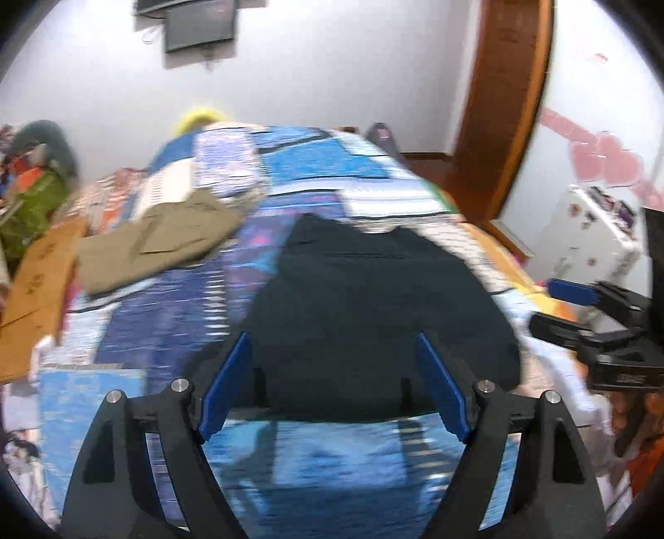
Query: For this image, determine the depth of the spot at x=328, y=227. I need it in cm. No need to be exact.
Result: 28 centimeters
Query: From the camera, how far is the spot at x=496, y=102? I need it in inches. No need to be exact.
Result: 54 inches
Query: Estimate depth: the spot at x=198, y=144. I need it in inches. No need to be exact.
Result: 23 inches
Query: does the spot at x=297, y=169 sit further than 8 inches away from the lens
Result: yes
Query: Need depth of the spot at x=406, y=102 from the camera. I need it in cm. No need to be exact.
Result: 163 centimeters
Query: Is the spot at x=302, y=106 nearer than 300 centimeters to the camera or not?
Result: yes
